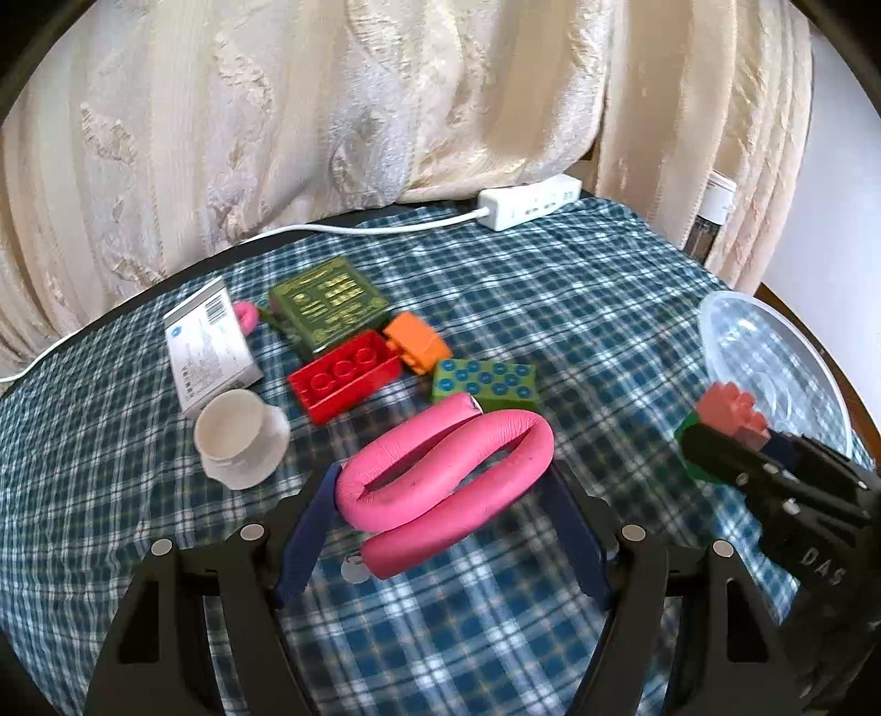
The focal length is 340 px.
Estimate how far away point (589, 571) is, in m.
0.07
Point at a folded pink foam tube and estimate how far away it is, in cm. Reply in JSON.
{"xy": [441, 474], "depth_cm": 10.1}
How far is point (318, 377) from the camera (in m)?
0.20
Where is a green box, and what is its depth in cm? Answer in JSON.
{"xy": [328, 303], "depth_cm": 21.4}
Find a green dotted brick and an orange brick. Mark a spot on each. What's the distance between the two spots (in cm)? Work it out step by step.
Green dotted brick: pixel (485, 380), depth ~ 20.2 cm
Orange brick: pixel (416, 342), depth ~ 20.0 cm
Difference across the image ~ 4.7 cm
Depth difference = 20.2 - 20.0 = 0.2 cm
Straight-line distance = sqrt(difference across the image**2 + depth difference**2) = sqrt(4.7**2 + 0.2**2) = 4.7 cm
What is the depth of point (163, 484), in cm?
16.0
